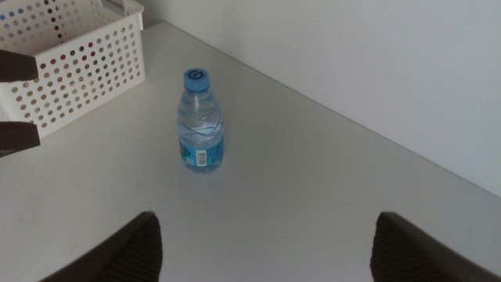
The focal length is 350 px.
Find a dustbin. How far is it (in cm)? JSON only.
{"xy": [70, 55], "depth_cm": 51.3}
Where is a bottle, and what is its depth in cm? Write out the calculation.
Location: (200, 121)
Opposite edges: (177, 119), (222, 119)
Span in the image = 222 − 177 = 45 px
True span ≈ 6.2 cm
Depth = focal length × true span ÷ span in the image = 350 × 6.2 ÷ 45 = 48.2 cm
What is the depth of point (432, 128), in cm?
54.7
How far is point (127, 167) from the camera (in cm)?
54.4
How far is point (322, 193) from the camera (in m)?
0.531
